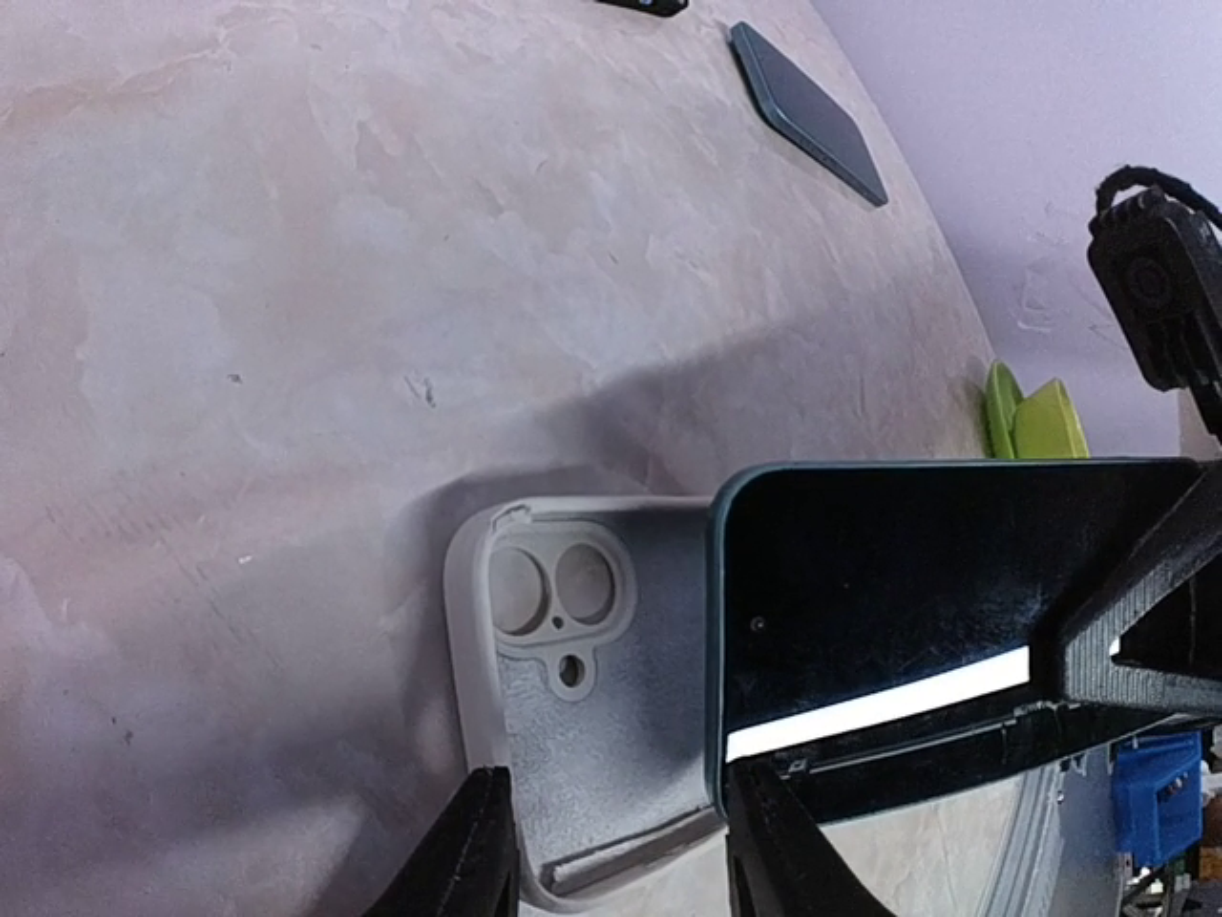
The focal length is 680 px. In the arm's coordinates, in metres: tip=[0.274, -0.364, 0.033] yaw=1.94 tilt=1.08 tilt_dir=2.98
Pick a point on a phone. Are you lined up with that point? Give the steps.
Phone: pixel (884, 597)
Where the gripper would land if lowered vertically: (525, 785)
Offset right in the image ~ 0.042 m
Offset up in the image ~ 0.031 m
Image right, in the arm's axes = (cos(yaw), sin(yaw)) = (cos(1.94), sin(1.94)) = (-0.361, 0.933)
Image up, in the arm's axes = (-sin(yaw), cos(yaw)) = (-0.933, -0.361)
Move = offset right * image right + offset up * image up = 0.042 * (-0.361, 0.933) + 0.031 * (-0.933, -0.361) = (-0.044, 0.028) m
Target = tip + move = (0.274, -0.364) + (-0.044, 0.028) = (0.230, -0.336) m
Distance to move = sqrt((-0.044)**2 + 0.028**2) = 0.052 m
Lined up (within 0.02 m)? 0.052 >= 0.02, so no
